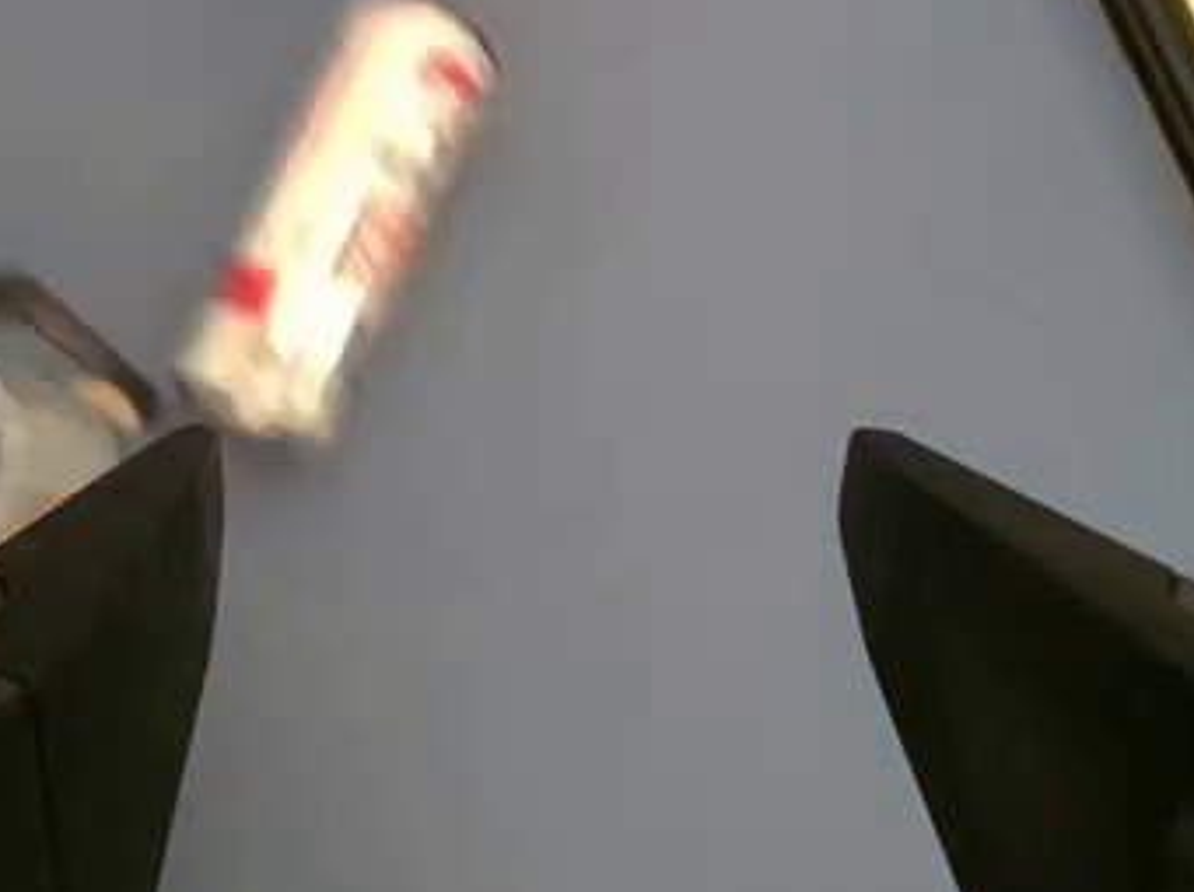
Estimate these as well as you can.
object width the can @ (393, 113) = 0.054 m
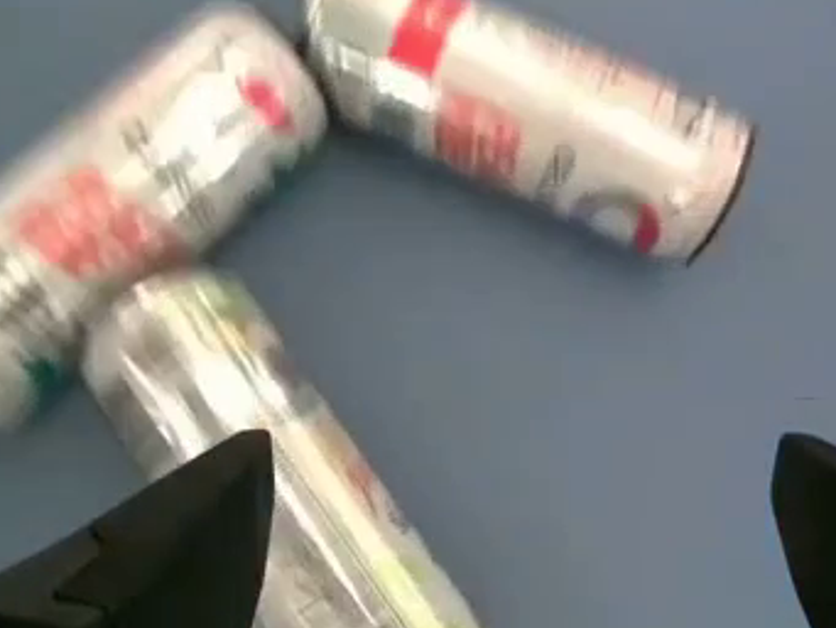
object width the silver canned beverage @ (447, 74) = 0.054 m
